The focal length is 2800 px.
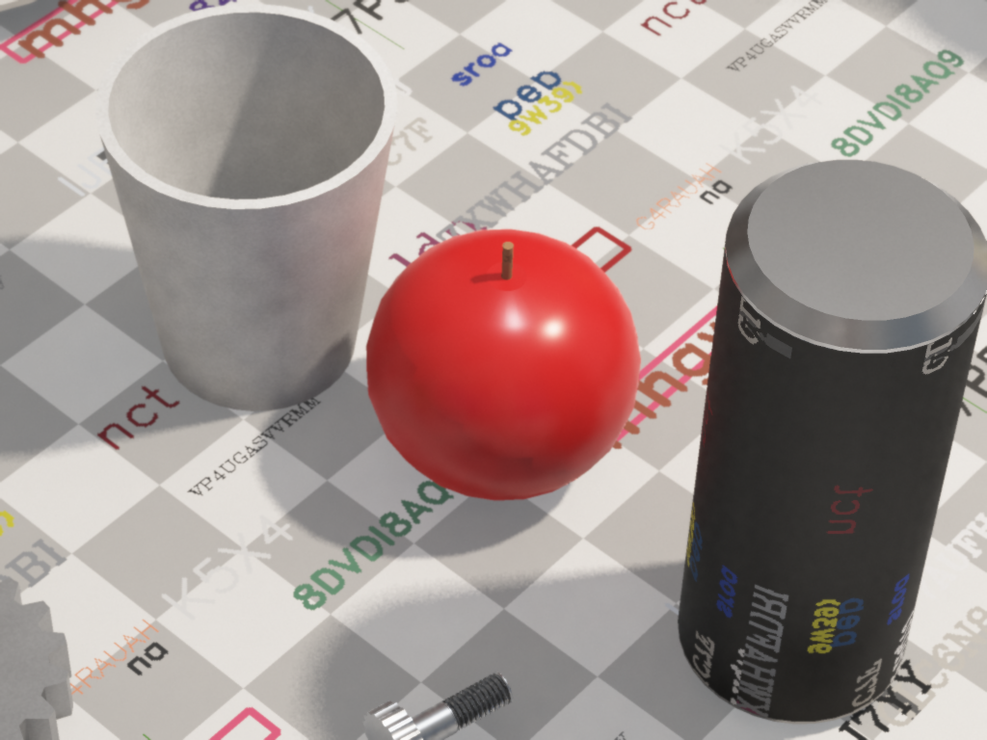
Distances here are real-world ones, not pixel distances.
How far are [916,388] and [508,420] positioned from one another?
119 millimetres

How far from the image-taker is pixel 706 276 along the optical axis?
733mm

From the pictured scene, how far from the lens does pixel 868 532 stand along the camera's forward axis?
58.4 centimetres

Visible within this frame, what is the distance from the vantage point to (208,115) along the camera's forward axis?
0.692m

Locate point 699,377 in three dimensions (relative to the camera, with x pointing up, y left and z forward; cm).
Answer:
(-0.2, -5.2, 71.0)

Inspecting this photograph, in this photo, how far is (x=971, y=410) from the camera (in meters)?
0.704

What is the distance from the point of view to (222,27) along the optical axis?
2.221ft

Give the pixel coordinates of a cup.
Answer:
(251, 134)

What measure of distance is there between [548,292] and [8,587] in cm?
14.2

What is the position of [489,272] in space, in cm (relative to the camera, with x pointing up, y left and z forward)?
(2.3, 0.1, 64.8)

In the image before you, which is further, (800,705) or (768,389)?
(800,705)

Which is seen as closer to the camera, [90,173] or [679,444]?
[679,444]

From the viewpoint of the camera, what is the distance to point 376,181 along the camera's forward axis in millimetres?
653

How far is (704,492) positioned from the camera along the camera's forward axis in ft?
1.979

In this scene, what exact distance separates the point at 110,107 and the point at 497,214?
5.17 inches

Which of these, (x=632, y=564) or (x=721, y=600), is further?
(x=632, y=564)

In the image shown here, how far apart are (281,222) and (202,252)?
2.2 cm

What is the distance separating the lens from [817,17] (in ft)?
2.636
